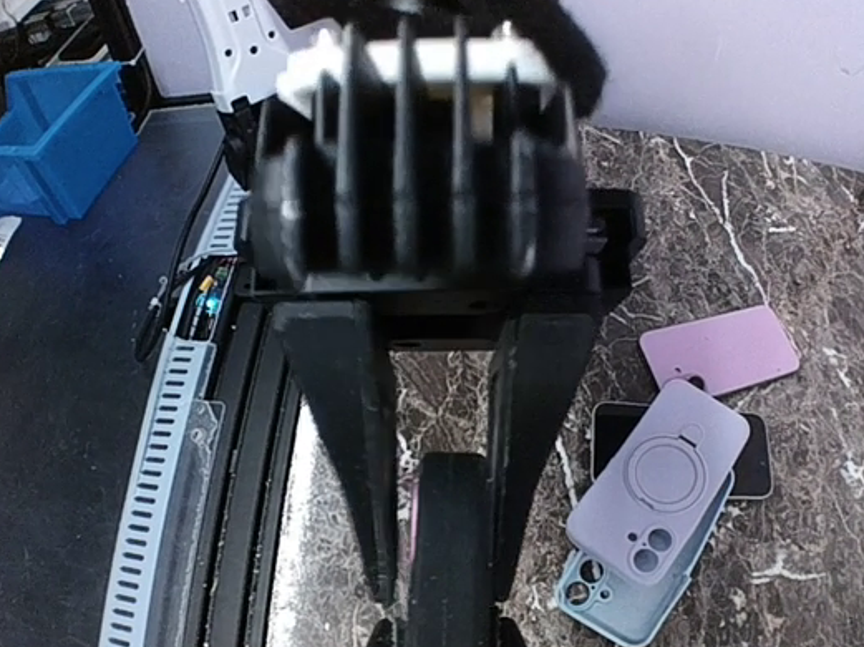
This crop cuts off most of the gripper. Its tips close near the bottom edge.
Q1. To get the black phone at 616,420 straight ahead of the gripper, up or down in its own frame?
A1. down

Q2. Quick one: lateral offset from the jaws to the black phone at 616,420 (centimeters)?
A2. right by 12.6

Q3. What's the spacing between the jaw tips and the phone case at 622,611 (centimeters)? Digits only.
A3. 29.9

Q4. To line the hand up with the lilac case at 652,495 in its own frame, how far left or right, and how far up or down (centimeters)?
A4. right by 13.8, down by 15.1

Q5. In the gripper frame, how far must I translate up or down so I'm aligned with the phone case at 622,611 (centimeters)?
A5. down by 21.4

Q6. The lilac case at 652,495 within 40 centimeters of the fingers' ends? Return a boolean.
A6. true

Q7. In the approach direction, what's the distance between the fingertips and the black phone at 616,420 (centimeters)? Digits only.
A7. 28.6

